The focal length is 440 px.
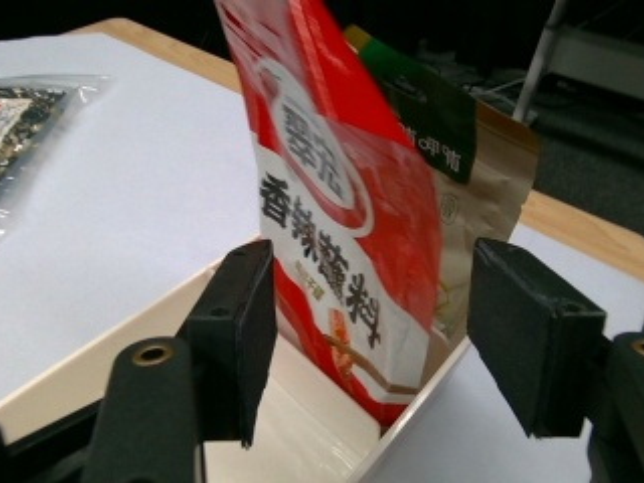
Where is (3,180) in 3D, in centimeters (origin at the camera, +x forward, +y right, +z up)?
(37.5, -26.9, 5.2)

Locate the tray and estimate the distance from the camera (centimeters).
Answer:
[417,405], 16.5 centimeters

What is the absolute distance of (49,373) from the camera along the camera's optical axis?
0.21 m

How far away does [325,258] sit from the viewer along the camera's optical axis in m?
0.19

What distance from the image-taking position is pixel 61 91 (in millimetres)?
474

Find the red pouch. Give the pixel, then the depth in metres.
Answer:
[343, 220], 0.162 metres

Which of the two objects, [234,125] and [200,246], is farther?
[234,125]

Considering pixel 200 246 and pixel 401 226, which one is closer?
pixel 401 226

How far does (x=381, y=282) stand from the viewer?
150 mm

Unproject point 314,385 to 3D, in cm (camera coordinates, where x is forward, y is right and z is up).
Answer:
(25.3, -0.4, -8.3)

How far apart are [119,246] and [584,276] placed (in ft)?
1.16

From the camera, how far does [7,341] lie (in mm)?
282

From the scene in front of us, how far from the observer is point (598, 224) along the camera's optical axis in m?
0.38

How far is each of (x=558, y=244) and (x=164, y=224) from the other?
1.043ft

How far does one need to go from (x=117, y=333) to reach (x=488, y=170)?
19.6 cm

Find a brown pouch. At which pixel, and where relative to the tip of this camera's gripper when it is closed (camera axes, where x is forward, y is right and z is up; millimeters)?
[484, 190], offset (68, 55, 28)

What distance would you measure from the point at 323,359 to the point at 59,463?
15.2 centimetres

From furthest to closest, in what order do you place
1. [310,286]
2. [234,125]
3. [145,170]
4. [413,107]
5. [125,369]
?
[234,125] → [145,170] → [310,286] → [413,107] → [125,369]

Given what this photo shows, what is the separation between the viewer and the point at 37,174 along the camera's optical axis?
0.39m

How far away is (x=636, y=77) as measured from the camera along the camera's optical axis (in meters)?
1.32
